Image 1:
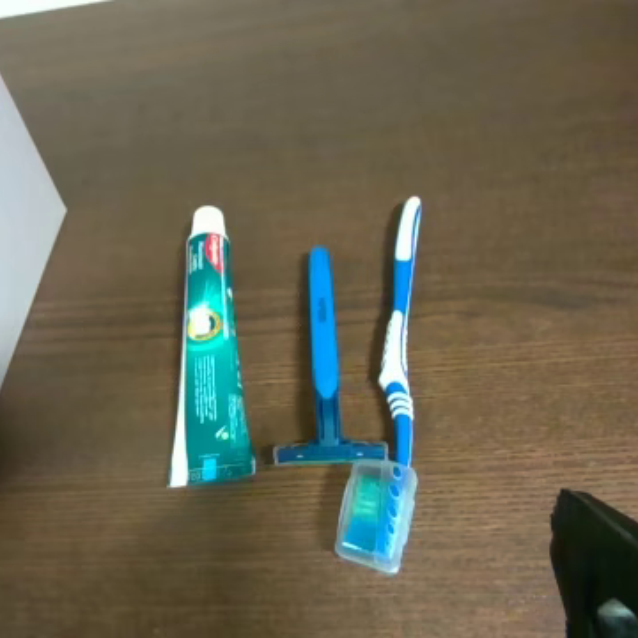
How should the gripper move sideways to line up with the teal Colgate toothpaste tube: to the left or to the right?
left
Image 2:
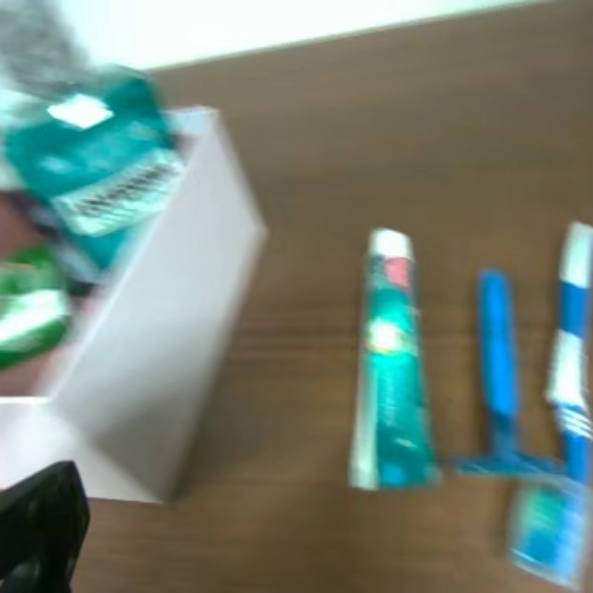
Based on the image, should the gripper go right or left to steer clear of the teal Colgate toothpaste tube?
left
